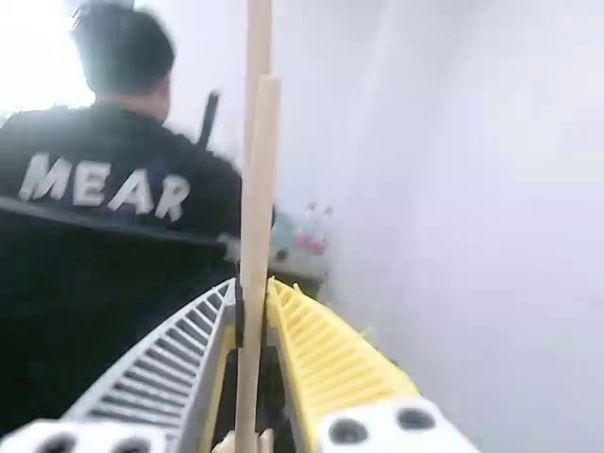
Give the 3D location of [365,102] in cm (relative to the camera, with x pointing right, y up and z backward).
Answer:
(25.6, 40.8, -147.6)

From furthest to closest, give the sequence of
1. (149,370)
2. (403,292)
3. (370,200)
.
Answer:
(370,200) > (403,292) > (149,370)

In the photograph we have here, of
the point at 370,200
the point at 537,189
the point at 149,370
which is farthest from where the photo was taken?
the point at 370,200

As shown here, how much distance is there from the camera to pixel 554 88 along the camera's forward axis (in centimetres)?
84.2

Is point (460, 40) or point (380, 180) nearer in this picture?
point (460, 40)

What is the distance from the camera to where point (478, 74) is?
3.373 feet

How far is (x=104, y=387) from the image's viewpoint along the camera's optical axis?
0.270 ft

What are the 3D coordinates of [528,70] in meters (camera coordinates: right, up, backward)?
(0.498, 0.316, -0.903)

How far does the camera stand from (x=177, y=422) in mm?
77

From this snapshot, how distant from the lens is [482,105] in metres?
1.004

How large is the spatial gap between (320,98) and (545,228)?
920 mm

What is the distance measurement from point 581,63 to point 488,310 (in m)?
0.507

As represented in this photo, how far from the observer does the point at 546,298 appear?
0.787m

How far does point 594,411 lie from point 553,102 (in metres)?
0.561

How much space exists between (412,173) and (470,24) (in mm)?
394

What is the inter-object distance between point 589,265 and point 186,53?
1.294m

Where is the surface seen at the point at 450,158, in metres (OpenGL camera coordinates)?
(0.397, 0.157, -1.070)

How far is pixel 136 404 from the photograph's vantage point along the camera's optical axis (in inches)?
3.15

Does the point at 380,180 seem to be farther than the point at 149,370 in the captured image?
Yes

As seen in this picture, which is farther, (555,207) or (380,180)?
(380,180)

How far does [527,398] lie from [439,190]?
50.6 centimetres

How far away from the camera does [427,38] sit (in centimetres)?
122.7

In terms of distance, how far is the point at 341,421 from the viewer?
0.075 m
